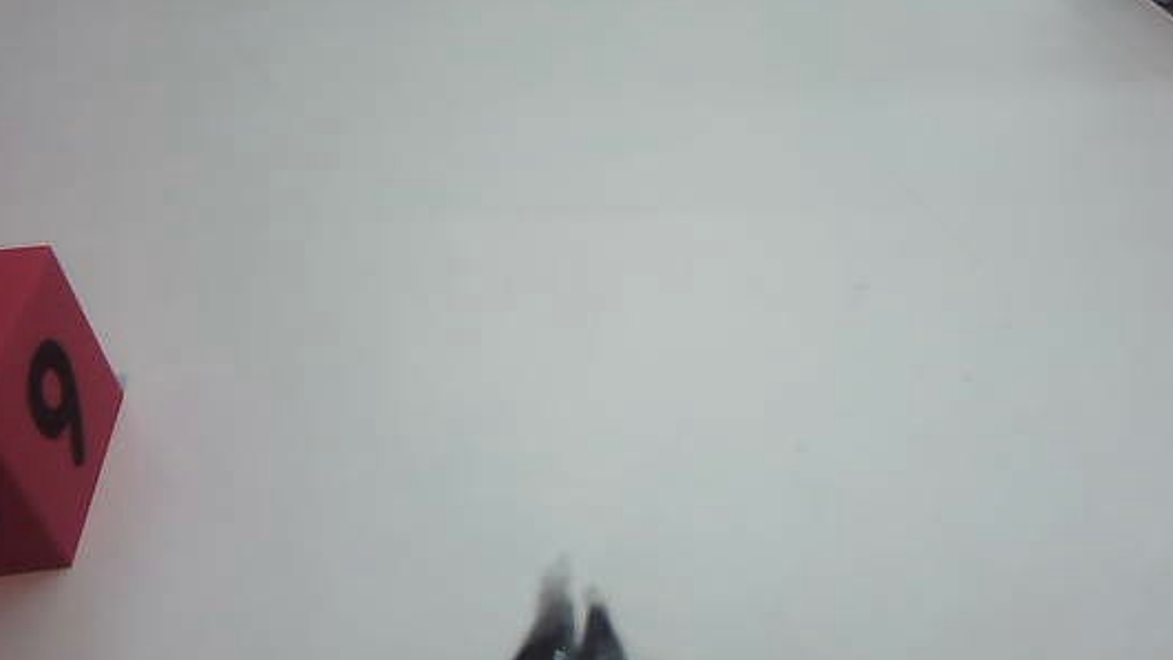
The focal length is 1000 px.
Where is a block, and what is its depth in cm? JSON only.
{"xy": [36, 394], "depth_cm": 21.6}
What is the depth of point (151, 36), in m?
0.408
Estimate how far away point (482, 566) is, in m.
0.224
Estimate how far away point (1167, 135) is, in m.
0.368
